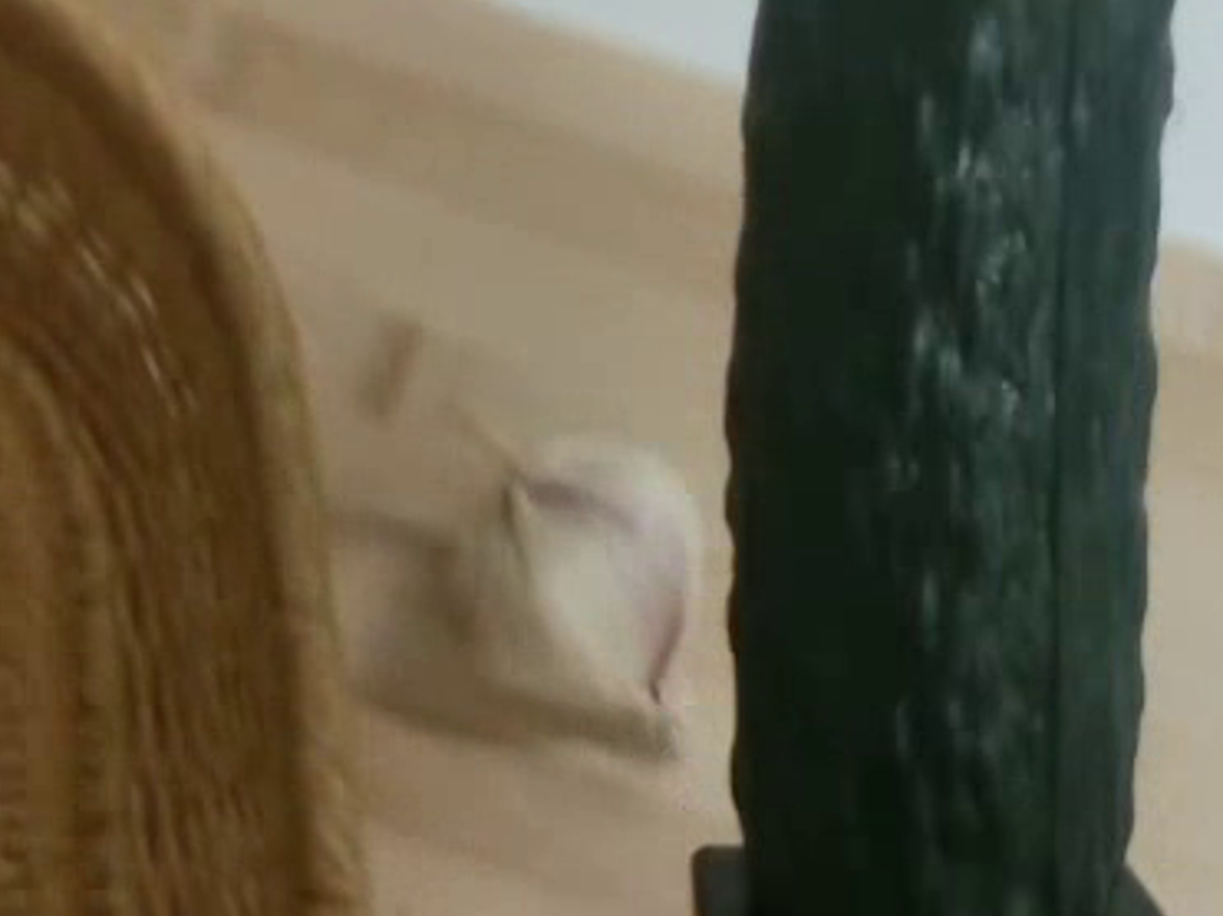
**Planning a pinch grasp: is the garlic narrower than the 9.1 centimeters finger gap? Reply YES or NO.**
YES

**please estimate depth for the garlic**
34.1 centimeters

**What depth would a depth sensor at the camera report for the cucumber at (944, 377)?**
13.8 centimeters

